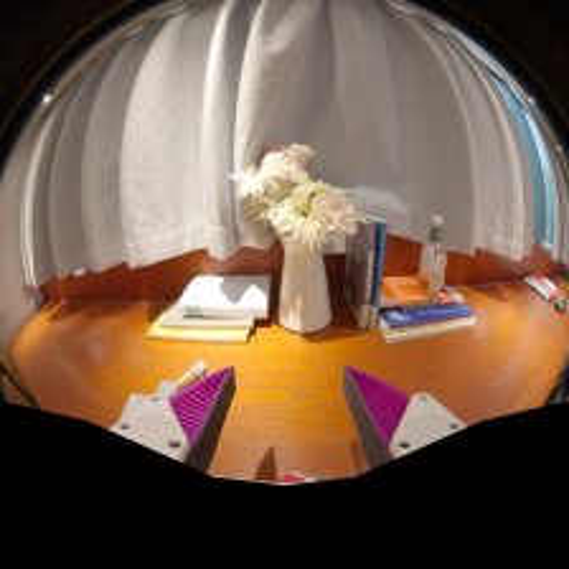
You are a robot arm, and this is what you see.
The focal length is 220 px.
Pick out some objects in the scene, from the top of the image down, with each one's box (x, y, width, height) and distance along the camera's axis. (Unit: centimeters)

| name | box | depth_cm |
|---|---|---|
| white flower | [259, 152, 38, 28] | 36.4 |
| white flower | [231, 165, 33, 36] | 36.0 |
| white flower | [269, 201, 61, 48] | 34.1 |
| clear glass bottle | [419, 216, 28, 79] | 45.4 |
| book | [368, 218, 21, 110] | 38.6 |
| book | [343, 221, 33, 107] | 43.3 |
| white vase | [277, 239, 56, 94] | 46.2 |
| book | [178, 274, 91, 46] | 52.8 |
| book | [378, 274, 87, 36] | 50.8 |
| book | [378, 305, 97, 25] | 45.9 |
| book | [160, 305, 94, 25] | 53.2 |
| book | [378, 318, 97, 25] | 42.2 |
| book | [147, 318, 104, 25] | 48.8 |

